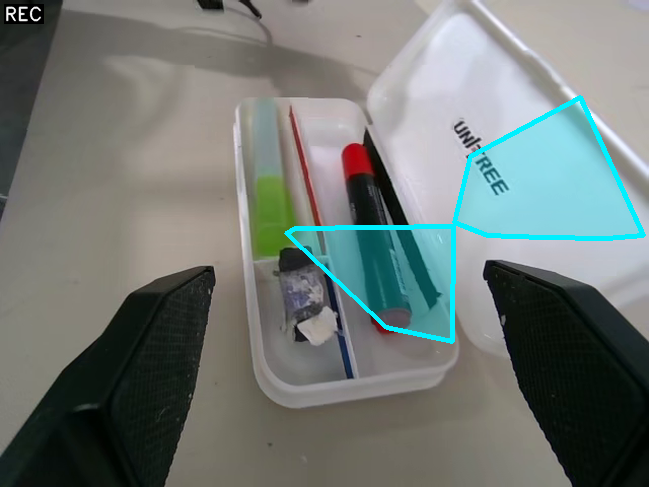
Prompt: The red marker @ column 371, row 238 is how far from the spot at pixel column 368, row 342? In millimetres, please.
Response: 49

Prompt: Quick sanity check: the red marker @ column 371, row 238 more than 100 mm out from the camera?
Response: Yes.

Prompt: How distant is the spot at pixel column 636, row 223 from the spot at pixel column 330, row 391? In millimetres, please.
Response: 120

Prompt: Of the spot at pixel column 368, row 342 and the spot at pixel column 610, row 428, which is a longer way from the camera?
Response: spot at pixel column 368, row 342

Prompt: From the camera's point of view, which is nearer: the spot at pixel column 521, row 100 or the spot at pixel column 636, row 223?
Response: spot at pixel column 636, row 223

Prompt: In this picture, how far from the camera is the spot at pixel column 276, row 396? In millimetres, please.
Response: 147

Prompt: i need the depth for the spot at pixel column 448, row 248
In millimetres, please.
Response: 186

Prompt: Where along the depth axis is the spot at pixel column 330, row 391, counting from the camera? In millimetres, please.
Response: 148

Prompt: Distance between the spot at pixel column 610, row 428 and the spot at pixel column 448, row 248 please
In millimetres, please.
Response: 130

